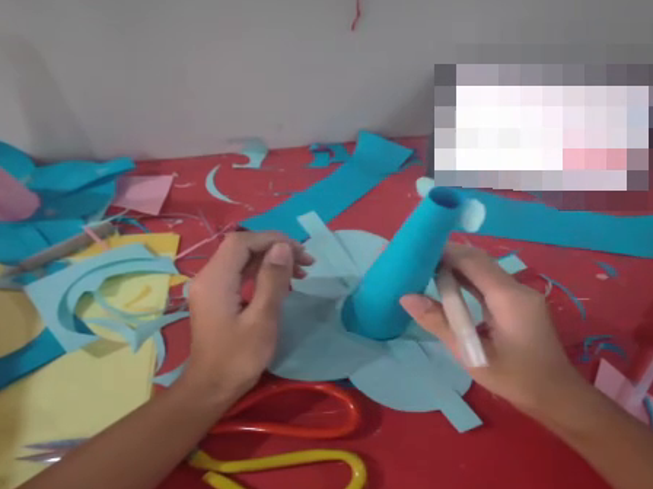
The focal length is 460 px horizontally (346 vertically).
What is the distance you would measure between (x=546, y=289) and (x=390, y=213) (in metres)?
0.172

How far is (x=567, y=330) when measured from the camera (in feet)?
1.187

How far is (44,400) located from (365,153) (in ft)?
1.410

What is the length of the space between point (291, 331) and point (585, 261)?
27.8cm

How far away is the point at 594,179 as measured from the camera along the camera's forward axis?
0.638m

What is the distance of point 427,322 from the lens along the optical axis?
264 millimetres

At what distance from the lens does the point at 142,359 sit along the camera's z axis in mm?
354

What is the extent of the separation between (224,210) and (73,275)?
6.45 inches

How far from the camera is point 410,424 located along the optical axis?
0.976 feet

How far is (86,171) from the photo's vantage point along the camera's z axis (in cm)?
51.9

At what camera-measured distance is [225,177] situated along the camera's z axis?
526 millimetres

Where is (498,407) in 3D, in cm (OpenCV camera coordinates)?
(12.3, 15.0, 29.9)

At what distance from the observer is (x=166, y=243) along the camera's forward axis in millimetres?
453

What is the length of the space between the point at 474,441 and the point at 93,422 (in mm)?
280

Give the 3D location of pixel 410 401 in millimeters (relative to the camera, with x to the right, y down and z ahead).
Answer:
(61, 147, 306)

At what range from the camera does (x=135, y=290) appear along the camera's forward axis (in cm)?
41.0

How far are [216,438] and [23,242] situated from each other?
0.326m

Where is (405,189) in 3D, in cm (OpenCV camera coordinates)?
(7.9, -6.9, 50.0)
